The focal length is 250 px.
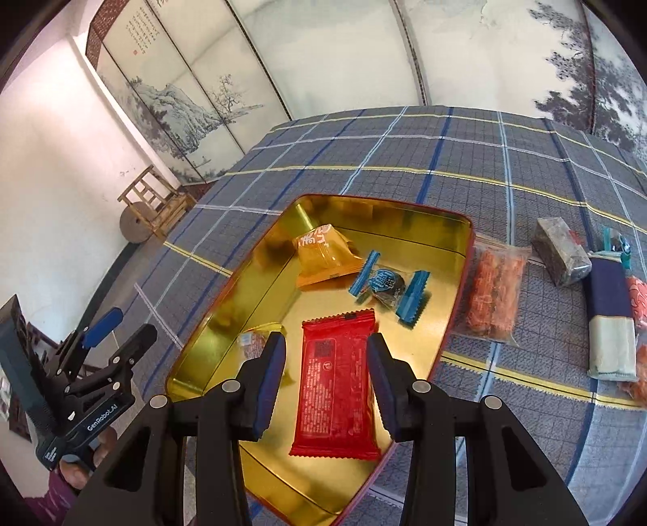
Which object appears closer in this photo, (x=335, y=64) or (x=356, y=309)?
(x=356, y=309)

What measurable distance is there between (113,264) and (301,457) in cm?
319.2

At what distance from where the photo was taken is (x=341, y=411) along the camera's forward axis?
149 millimetres

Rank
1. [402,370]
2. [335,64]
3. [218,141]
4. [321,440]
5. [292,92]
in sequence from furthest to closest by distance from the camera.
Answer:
[218,141]
[292,92]
[335,64]
[321,440]
[402,370]

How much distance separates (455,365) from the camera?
6.00 inches

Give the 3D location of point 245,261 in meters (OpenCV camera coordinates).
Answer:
(-0.072, -0.012, 0.221)

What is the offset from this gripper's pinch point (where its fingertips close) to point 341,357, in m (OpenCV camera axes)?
(0.011, 0.023, 0.044)

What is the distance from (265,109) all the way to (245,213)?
728 mm

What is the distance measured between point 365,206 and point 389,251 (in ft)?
0.156

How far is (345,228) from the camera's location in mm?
265

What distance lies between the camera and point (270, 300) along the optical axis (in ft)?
0.813

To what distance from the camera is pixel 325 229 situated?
0.720 ft

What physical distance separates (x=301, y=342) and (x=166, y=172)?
7.368ft

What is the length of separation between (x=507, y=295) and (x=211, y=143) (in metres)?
1.518

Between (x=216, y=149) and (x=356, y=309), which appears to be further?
(x=216, y=149)

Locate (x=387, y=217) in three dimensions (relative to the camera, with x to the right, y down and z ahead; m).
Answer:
(0.058, -0.052, 0.217)

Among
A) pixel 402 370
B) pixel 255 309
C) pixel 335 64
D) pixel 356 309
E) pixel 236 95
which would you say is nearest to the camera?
pixel 402 370

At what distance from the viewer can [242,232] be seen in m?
0.343

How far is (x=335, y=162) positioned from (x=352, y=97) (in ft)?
1.476

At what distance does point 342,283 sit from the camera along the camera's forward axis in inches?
9.09

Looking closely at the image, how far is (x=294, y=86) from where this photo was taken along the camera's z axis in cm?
66.2

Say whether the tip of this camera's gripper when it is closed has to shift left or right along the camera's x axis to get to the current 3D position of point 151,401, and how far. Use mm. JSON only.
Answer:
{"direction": "left", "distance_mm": 61}

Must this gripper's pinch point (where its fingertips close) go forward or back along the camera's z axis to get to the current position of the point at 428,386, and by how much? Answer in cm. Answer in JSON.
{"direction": "back", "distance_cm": 5.6}

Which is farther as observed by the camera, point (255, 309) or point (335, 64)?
point (335, 64)

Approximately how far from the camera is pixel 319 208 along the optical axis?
254 millimetres

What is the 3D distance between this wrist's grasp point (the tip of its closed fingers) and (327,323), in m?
0.071

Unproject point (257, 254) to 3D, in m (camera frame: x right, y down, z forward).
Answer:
(-0.063, -0.019, 0.231)
